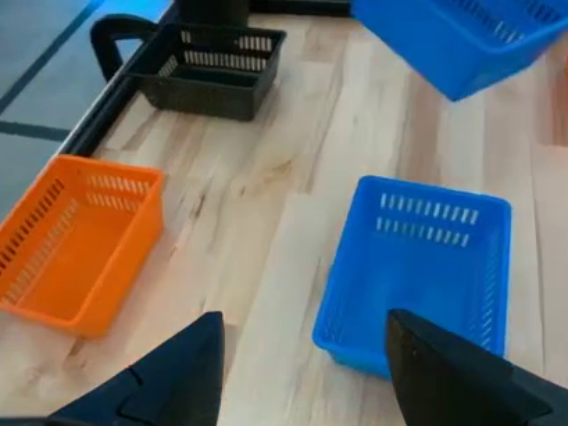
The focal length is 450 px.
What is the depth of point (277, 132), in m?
0.487
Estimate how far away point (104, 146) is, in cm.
50.0
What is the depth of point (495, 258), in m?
0.325
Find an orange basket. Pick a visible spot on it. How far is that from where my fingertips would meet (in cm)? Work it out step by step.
Where the fingertips would meet: pixel (304, 332), depth ≈ 11.0 cm
Orange basket: pixel (53, 269), depth ≈ 40.1 cm
Forward = object depth − fingertip depth = 40.1 − 11.0 = 29.1 cm
Right of the fingertips ≈ -19.7 cm
Down from the fingertips ≈ -0.4 cm
Straight-line distance = √(forward² + right² + down²) = √(29.1² + (-19.7)² + (-0.4)²) = 35.1 cm
